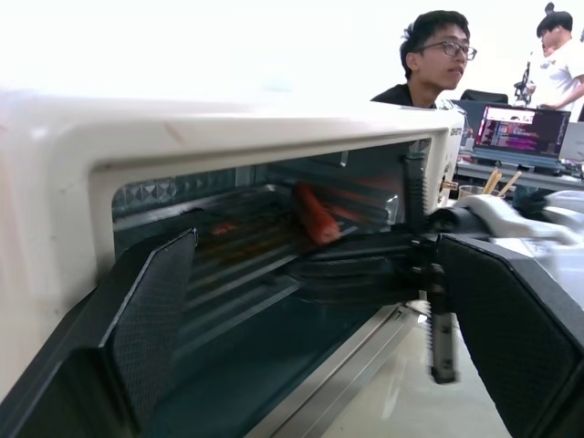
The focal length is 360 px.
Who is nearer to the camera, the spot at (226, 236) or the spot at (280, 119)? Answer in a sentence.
That would be the spot at (280, 119).
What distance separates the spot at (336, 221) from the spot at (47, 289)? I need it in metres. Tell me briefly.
Estimated: 0.316 m.
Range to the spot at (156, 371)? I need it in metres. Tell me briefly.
0.072 m from the camera.
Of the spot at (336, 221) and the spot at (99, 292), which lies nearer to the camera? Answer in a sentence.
I'd say the spot at (99, 292).
